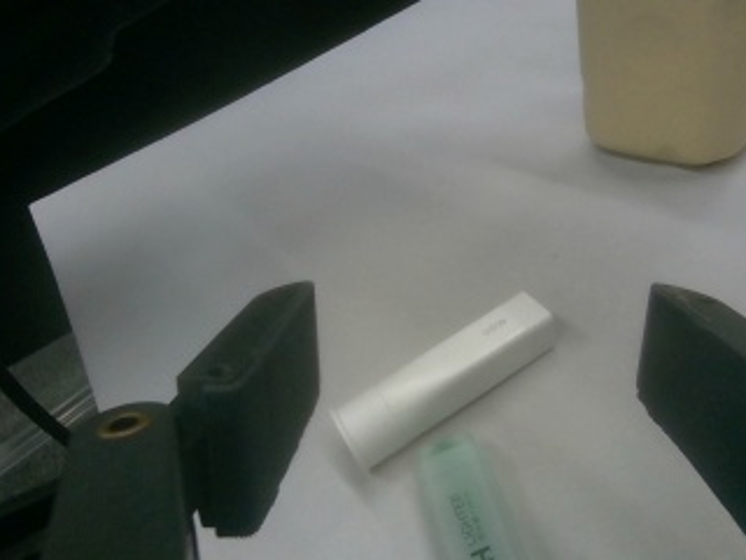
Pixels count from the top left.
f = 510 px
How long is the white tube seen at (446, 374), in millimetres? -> 88 mm
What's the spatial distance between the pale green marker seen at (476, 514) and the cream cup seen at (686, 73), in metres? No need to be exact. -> 0.20 m
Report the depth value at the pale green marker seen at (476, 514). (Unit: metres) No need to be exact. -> 0.15 m
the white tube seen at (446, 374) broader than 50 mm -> no
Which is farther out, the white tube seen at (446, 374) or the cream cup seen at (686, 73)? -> the cream cup
